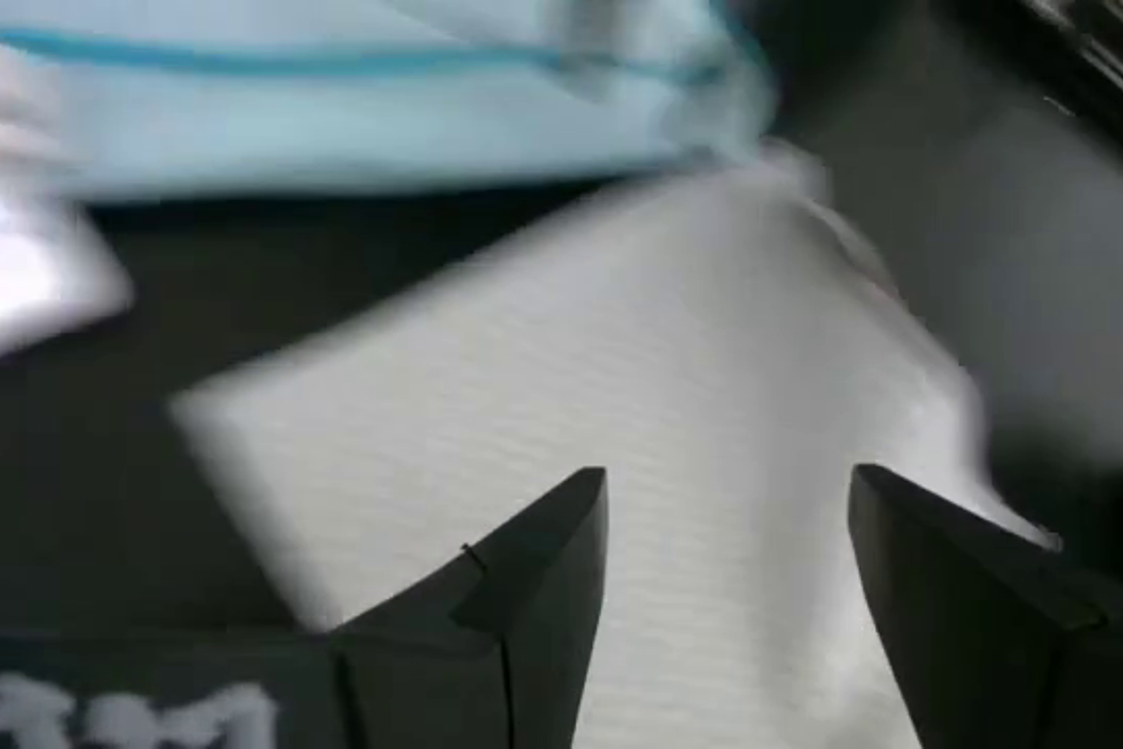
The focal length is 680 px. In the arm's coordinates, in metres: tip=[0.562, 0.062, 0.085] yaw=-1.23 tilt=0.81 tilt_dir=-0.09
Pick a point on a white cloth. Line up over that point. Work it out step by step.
White cloth: pixel (666, 344)
Going straight down, the gripper lands at: (574, 543)
Offset right in the picture ~ 0.026 m
Offset up in the picture ~ 0.062 m
Picture right, in the arm's axes = (cos(yaw), sin(yaw)) = (cos(-1.23), sin(-1.23)) = (0.334, -0.942)
Picture up, in the arm's axes = (-sin(yaw), cos(yaw)) = (0.942, 0.334)
Move = offset right * picture right + offset up * picture up = 0.026 * (0.334, -0.942) + 0.062 * (0.942, 0.334) = (0.067, -0.004) m
Target = tip + move = (0.562, 0.062) + (0.067, -0.004) = (0.629, 0.058) m
Distance to move = sqrt(0.067**2 + (-0.004)**2) = 0.067 m
Lined up before the move (within 0.02 m)? 0.067 >= 0.02, so no
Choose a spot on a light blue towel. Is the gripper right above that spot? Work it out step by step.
Light blue towel: pixel (236, 94)
Going straight down, the gripper lands at: (574, 543)
Offset right in the picture ~ -0.096 m
Offset up in the picture ~ 0.099 m
Picture right, in the arm's axes = (cos(yaw), sin(yaw)) = (cos(-1.23), sin(-1.23)) = (0.334, -0.942)
Picture up, in the arm's axes = (-sin(yaw), cos(yaw)) = (0.942, 0.334)
Move = offset right * picture right + offset up * picture up = -0.096 * (0.334, -0.942) + 0.099 * (0.942, 0.334) = (0.061, 0.123) m
Target = tip + move = (0.562, 0.062) + (0.061, 0.123) = (0.623, 0.185) m
Distance to move = sqrt(0.061**2 + 0.123**2) = 0.137 m
Lined up (within 0.02 m)? 0.137 >= 0.02, so no
